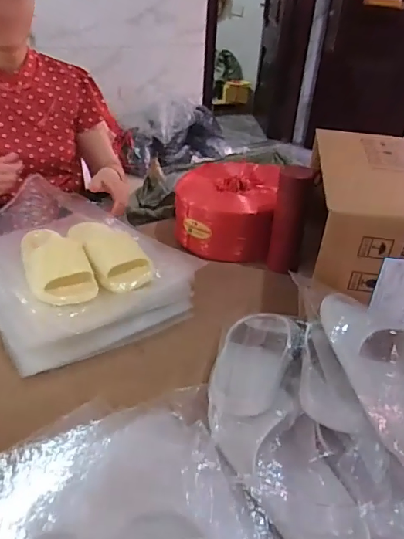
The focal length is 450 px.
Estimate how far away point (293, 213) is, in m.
0.87
